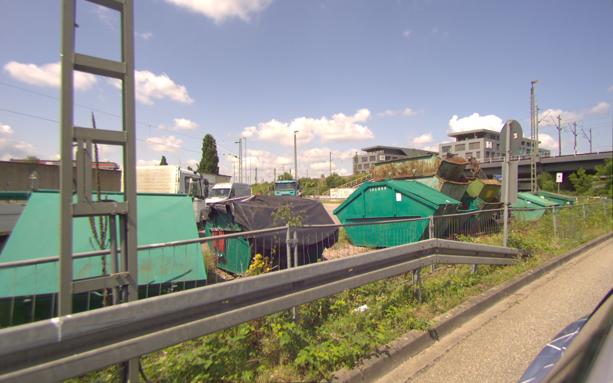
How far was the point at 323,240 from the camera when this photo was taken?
33.4ft

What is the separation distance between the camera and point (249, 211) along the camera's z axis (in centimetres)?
552

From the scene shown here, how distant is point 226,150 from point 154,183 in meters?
25.3

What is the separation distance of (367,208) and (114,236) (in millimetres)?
7334

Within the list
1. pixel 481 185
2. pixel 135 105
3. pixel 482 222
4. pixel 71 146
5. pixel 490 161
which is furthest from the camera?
pixel 490 161

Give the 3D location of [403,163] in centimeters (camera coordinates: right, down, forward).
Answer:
(360, -85, 1127)

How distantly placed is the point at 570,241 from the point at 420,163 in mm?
4419

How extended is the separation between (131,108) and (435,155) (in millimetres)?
10017

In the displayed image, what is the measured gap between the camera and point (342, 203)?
33.1 ft

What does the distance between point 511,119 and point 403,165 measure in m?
5.52

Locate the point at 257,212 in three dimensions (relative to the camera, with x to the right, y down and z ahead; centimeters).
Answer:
(-80, 42, 568)

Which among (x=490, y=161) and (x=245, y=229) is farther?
(x=490, y=161)

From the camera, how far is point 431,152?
10.4 m

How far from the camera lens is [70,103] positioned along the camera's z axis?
1.69m

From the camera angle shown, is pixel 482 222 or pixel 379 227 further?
pixel 482 222

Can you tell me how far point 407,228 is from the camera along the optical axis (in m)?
8.63

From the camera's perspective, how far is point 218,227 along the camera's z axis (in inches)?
260

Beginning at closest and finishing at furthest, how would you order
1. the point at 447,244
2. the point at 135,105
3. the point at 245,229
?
the point at 135,105, the point at 245,229, the point at 447,244

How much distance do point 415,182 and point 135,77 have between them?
30.4 ft

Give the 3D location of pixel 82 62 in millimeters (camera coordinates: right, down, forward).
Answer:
(-1209, -663, 1740)

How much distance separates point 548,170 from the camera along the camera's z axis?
51.0 m

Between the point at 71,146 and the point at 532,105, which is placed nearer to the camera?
the point at 71,146

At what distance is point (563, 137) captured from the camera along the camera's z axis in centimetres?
5699
